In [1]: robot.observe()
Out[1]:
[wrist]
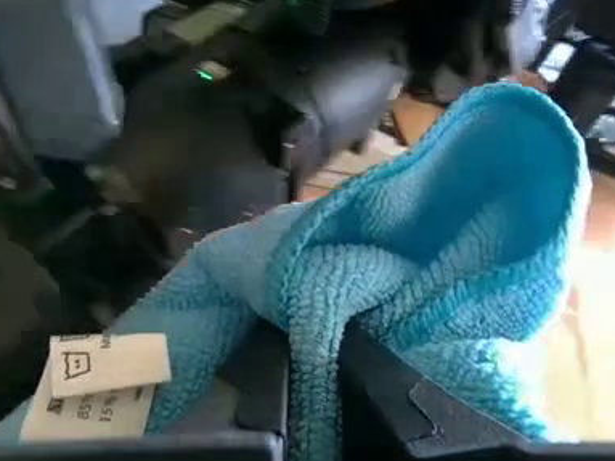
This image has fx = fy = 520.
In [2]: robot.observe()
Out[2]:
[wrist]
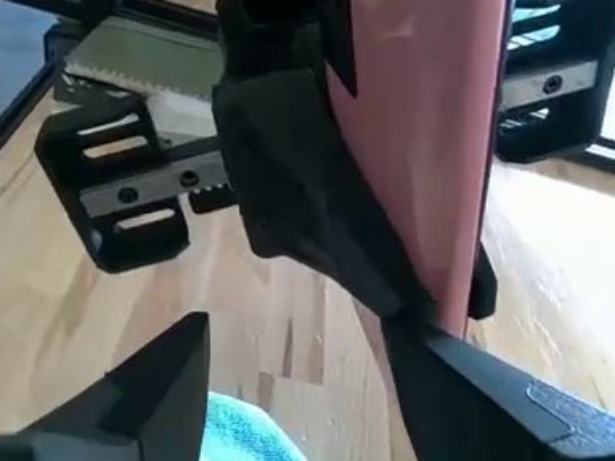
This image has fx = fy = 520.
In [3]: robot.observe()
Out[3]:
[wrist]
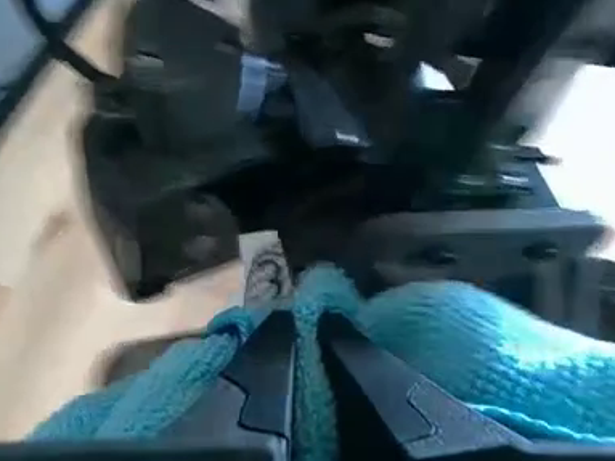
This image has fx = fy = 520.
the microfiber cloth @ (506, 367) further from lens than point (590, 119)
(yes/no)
no
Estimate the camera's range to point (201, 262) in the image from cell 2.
38.2 centimetres or so.
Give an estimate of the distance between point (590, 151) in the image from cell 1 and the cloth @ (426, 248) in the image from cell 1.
They're about 45.3 centimetres apart.
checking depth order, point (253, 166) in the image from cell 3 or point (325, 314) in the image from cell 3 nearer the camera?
Point (325, 314) in the image from cell 3.
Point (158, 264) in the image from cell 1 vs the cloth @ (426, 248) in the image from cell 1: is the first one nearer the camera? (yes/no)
no
